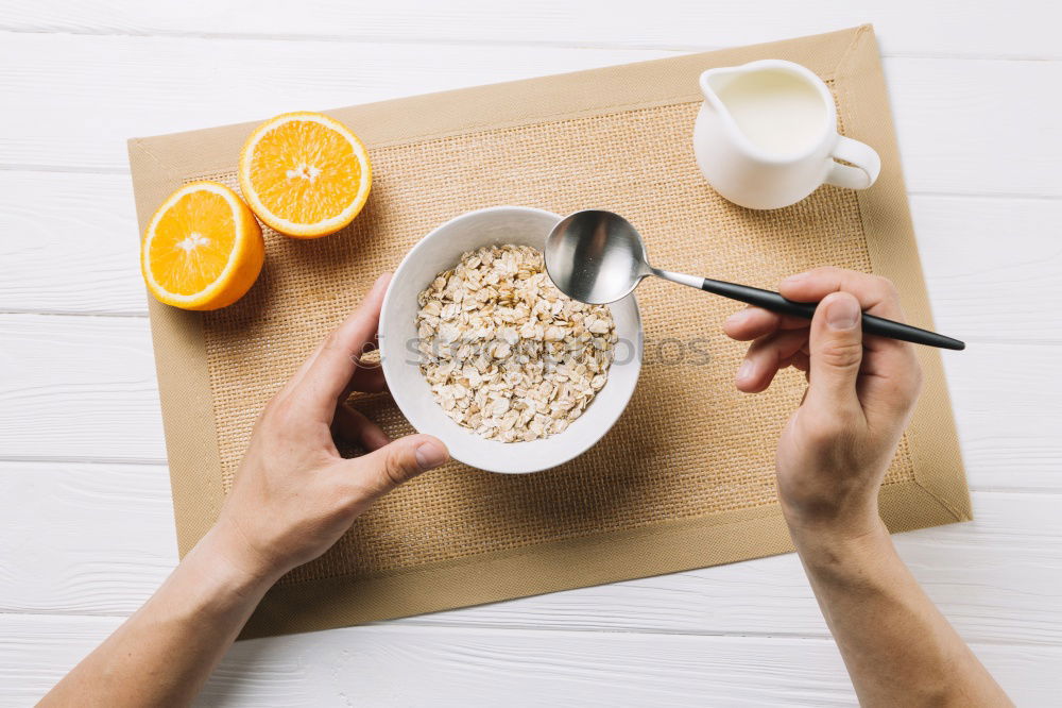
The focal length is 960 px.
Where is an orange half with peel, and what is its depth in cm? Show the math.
Location: (305, 174)
Opposite edges: (241, 151), (367, 197)
Apparent size = sqrt((367 - 241)^2 + (197 - 151)^2) = 134 px
Physical size: about 7.4 cm
Distance from the camera = focal length * physical size / apparent size = 960 * 7.4 / 134 = 53.0 cm
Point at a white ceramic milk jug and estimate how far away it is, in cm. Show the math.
Location: (774, 136)
Opposite edges: (702, 106), (876, 177)
Apparent size = sqrt((876 - 702)^2 + (177 - 106)^2) = 188 px
Physical size: about 10.0 cm
Distance from the camera = focal length * physical size / apparent size = 960 * 10.0 / 188 = 51.1 cm
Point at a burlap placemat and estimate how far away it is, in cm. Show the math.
Location: (684, 384)
Opposite edges: (168, 416), (913, 269)
Apparent size = sqrt((913 - 168)^2 + (416 - 269)^2) = 759 px
Physical size: about 43.5 cm
Distance from the camera = focal length * physical size / apparent size = 960 * 43.5 / 759 = 55.0 cm
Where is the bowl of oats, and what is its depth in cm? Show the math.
Location: (504, 347)
Opposite edges: (413, 247), (594, 442)
Apparent size = sqrt((594 - 413)^2 + (442 - 247)^2) = 266 px
Physical size: about 14.1 cm
Distance from the camera = focal length * physical size / apparent size = 960 * 14.1 / 266 = 50.9 cm
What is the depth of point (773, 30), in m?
0.57
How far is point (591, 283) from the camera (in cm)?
49.7
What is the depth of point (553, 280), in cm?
49.6
